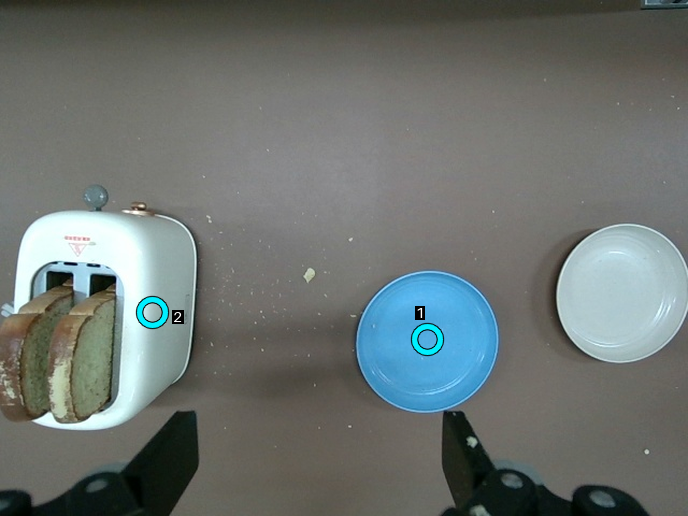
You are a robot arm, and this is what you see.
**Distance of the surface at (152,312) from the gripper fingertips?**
approximately 32.5 cm

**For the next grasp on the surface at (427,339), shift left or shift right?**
right

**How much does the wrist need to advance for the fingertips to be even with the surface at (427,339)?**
approximately 42.0 cm

